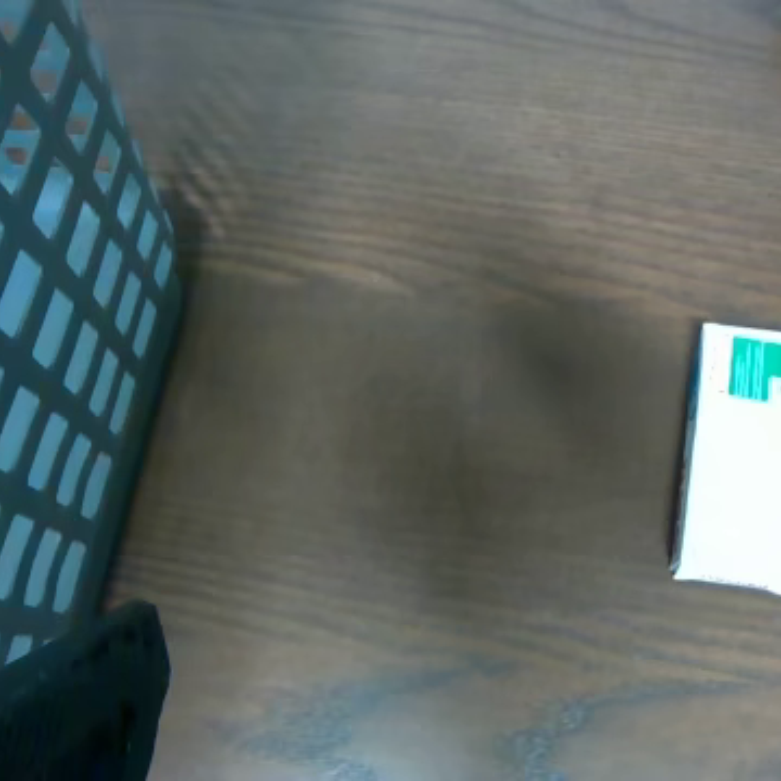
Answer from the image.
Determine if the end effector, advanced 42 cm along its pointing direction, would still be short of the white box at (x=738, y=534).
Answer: No.
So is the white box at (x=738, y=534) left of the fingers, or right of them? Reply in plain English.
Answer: In the photo, the white box at (x=738, y=534) is found to the right of the gripper.
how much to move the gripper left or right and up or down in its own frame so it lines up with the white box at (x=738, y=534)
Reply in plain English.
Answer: The sideways and vertical offset from the gripper's axis to the white box at (x=738, y=534) is 10.5 cm to the right and 11.7 cm down.
